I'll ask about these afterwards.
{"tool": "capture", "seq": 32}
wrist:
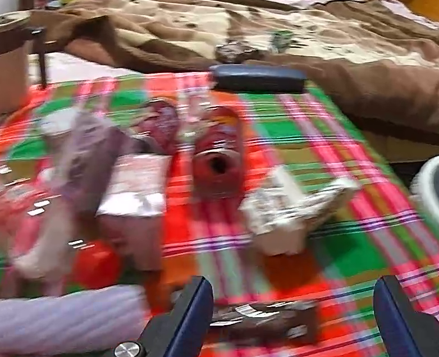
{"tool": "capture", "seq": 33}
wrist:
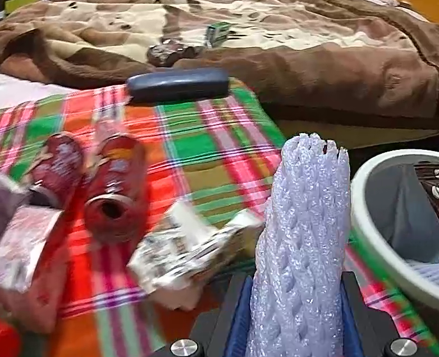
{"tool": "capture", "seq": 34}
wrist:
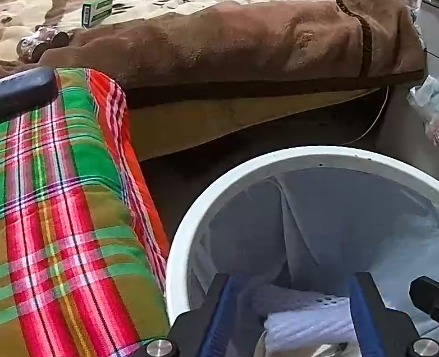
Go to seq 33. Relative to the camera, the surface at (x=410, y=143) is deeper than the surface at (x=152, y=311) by 73.0 cm.
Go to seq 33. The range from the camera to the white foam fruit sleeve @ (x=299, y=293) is 9.2 cm.
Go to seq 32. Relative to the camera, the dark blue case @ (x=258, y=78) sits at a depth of 48.9 cm.
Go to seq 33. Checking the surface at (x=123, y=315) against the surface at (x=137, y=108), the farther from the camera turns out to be the surface at (x=137, y=108).
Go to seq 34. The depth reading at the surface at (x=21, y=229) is 21.0 cm.
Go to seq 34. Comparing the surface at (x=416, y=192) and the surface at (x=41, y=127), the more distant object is the surface at (x=41, y=127).
